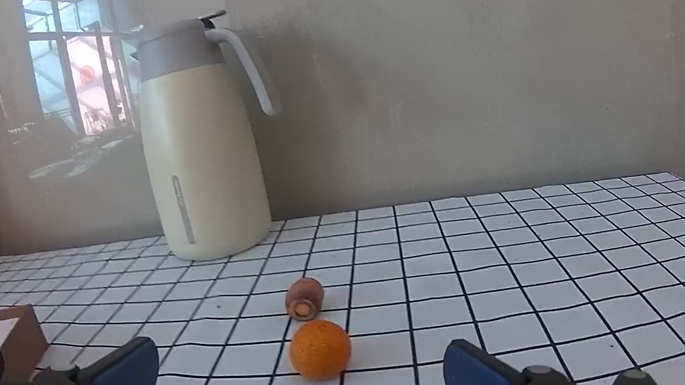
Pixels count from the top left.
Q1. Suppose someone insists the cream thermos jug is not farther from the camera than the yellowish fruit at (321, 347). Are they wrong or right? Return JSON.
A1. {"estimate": "wrong"}

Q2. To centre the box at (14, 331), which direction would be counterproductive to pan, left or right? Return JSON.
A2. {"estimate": "right"}

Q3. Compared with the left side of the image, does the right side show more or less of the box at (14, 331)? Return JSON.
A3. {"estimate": "less"}

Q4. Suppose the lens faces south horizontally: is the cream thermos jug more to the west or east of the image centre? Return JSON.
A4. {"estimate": "east"}

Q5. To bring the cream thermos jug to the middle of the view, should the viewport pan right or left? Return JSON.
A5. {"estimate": "left"}

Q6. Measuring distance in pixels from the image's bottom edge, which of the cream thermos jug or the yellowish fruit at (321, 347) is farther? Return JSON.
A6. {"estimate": "the cream thermos jug"}

